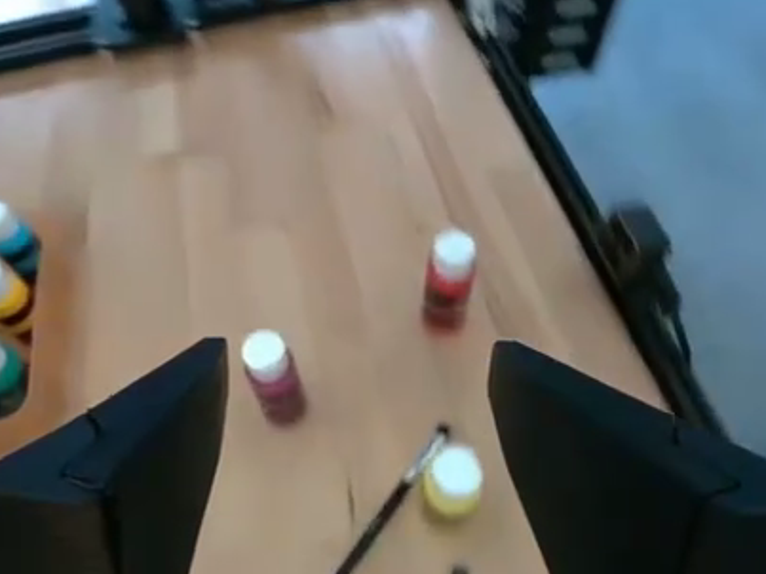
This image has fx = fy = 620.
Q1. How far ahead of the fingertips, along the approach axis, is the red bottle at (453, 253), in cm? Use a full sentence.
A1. Along where the gripper points, the separation between its tips and the red bottle at (453, 253) is 28.6 cm.

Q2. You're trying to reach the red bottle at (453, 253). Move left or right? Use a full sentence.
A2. To reach the red bottle at (453, 253), the hand has to go right.

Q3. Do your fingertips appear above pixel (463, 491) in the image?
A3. Yes.

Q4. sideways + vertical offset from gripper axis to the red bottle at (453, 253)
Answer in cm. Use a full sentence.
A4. In the gripper frame, pointing the fingers straight at the red bottle at (453, 253) calls for a shift of 8.9 cm to the right and 8.0 cm down.

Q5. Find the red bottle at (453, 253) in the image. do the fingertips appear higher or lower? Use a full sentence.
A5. The fingertips are lower in the image.

